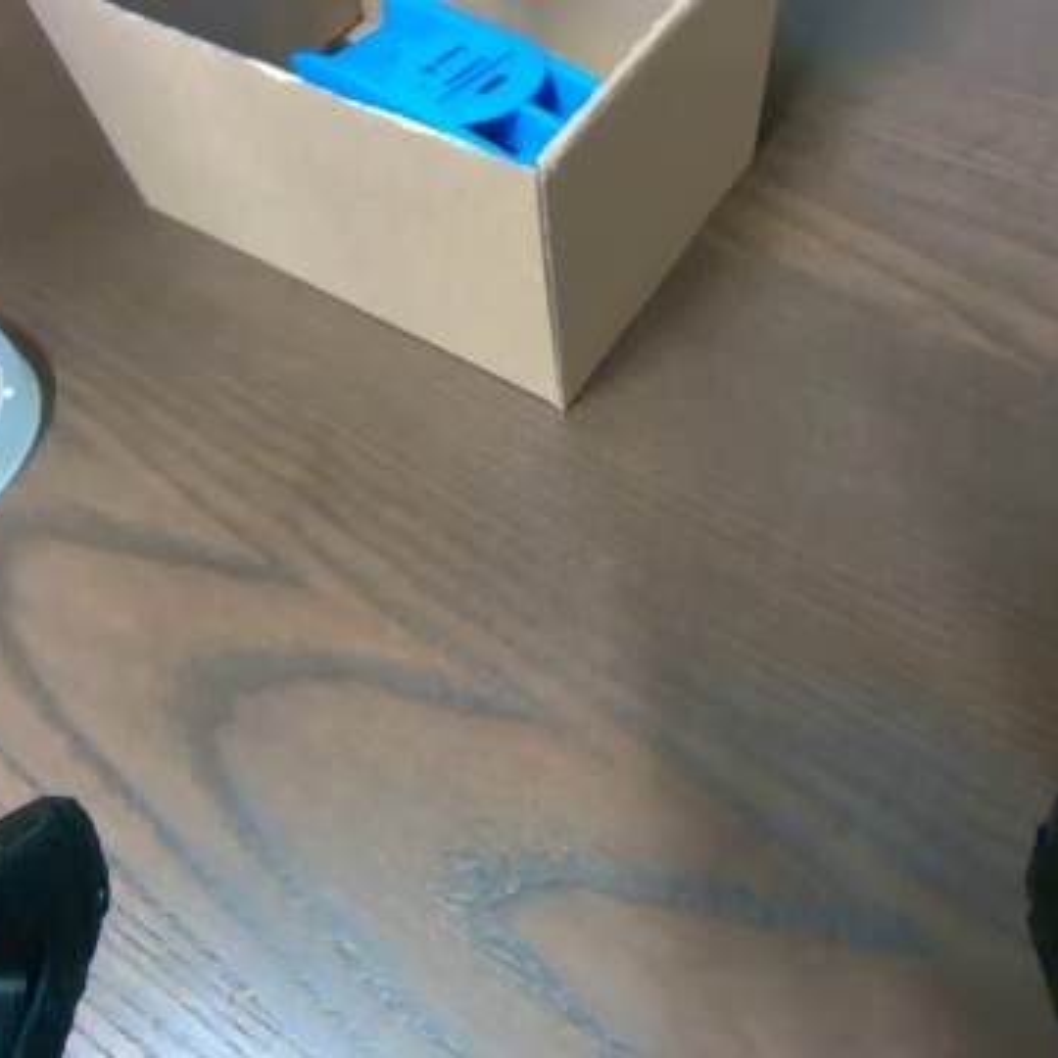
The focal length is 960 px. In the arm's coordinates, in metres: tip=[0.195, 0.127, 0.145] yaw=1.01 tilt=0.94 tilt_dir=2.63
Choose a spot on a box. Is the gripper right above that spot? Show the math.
Box: pixel (504, 254)
Where the gripper would land: (604, 984)
Gap right in the image ≈ -0.022 m
Gap up in the image ≈ 0.175 m
Image right, in the arm's axes = (cos(yaw), sin(yaw)) = (cos(1.01), sin(1.01)) = (0.532, 0.847)
Image up, in the arm's axes = (-sin(yaw), cos(yaw)) = (-0.847, 0.532)
Move = gap right × image right + gap up × image up = -0.022 × (0.532, 0.847) + 0.175 × (-0.847, 0.532) = (-0.160, 0.074) m
Goal = tip + move = (0.195, 0.127) + (-0.160, 0.074) = (0.035, 0.201) m
Length of the move = √((-0.160)² + 0.074²) = 0.176 m
Lined up (within 0.02 m)? 0.176 ≥ 0.02, so no
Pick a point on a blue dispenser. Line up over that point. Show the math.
Blue dispenser: pixel (439, 69)
Where the gripper would land: (604, 984)
Gap right in the image ≈ -0.054 m
Gap up in the image ≈ 0.296 m
Image right, in the arm's axes = (cos(yaw), sin(yaw)) = (cos(1.01), sin(1.01)) = (0.532, 0.847)
Image up, in the arm's axes = (-sin(yaw), cos(yaw)) = (-0.847, 0.532)
Move = gap right × image right + gap up × image up = -0.054 × (0.532, 0.847) + 0.296 × (-0.847, 0.532) = (-0.279, 0.112) m
Goal = tip + move = (0.195, 0.127) + (-0.279, 0.112) = (-0.084, 0.239) m
Length of the move = √((-0.279)² + 0.112²) = 0.301 m
Already lined up (within 0.02 m)? 0.301 ≥ 0.02, so no
